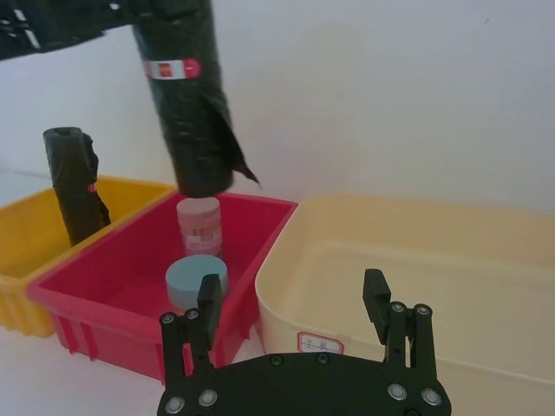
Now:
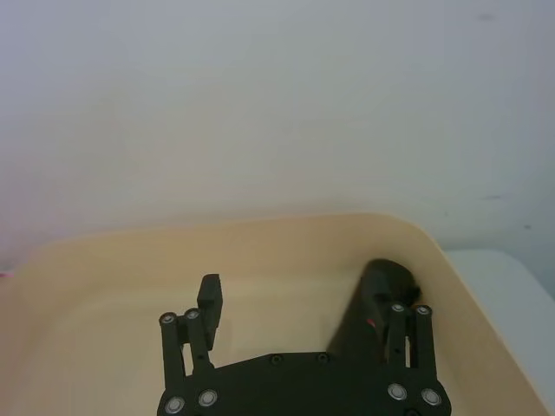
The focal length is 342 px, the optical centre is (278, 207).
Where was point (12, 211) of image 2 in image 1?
[273, 172]
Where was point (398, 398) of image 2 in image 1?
on the gripper
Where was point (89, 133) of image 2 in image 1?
[354, 124]
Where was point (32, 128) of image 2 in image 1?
[317, 115]
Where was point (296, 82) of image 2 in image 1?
[532, 107]
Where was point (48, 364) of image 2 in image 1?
[306, 271]
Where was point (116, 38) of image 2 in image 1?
[405, 61]
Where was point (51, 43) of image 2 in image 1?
[359, 61]
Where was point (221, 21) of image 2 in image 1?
[488, 57]
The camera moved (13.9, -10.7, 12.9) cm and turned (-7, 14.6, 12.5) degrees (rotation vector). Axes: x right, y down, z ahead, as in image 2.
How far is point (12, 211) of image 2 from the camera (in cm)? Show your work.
Match in image 1: (273, 172)
Lens distortion: small
With the camera's turn undone = (273, 172) rotated by (7, -14.6, -12.5) degrees = (170, 139)
Shift in x = 170 − 12 = 158 px
Pixels from centre = 170 − 278 = -108 px
Depth = (focal length × move right − pixels from centre × move ahead) / shift = (342 × 13.9 − (-108) × 12.9) / 158 = (4753.8 − (-1393.2)) / 158 = 6147 / 158 = 38.9 cm
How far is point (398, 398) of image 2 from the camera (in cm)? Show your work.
Match in image 1: it moves with the camera, so can't triangulate
Estimated depth ≈ 9.9 cm
